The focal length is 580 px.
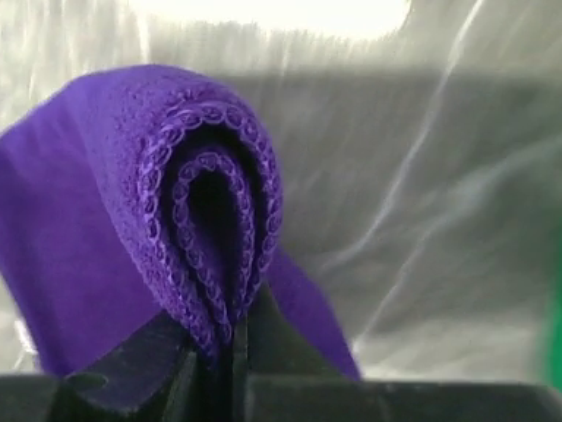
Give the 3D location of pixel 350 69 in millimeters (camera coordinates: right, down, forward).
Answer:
(27, -56, 229)

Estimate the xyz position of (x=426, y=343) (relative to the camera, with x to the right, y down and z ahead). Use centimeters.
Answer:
(6.2, 5.6, 25.0)

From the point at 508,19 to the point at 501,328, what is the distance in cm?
11.9

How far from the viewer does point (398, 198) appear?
0.237m

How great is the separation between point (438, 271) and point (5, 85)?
241 millimetres

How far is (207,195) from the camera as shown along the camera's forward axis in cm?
10.7

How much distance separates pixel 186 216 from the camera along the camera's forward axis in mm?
104

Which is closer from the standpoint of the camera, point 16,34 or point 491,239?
point 491,239

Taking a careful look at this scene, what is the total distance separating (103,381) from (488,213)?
0.605 feet

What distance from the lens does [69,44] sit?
27.8 centimetres

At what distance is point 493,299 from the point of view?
0.233 metres

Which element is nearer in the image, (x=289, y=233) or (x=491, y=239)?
(x=491, y=239)

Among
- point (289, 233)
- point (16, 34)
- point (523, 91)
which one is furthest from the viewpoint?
point (16, 34)

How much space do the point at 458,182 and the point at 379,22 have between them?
0.224 ft

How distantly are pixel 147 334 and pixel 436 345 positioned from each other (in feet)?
0.596

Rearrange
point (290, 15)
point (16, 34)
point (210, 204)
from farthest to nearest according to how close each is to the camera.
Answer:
point (16, 34) → point (290, 15) → point (210, 204)

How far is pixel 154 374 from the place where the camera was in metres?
0.076

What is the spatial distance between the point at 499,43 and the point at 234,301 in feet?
0.499

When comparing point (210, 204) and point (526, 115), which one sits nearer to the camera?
point (210, 204)

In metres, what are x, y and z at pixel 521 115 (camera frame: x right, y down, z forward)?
(0.086, -0.035, 0.211)

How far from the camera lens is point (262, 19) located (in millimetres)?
237

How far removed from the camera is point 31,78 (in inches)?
11.54

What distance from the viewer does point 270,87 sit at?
0.244m
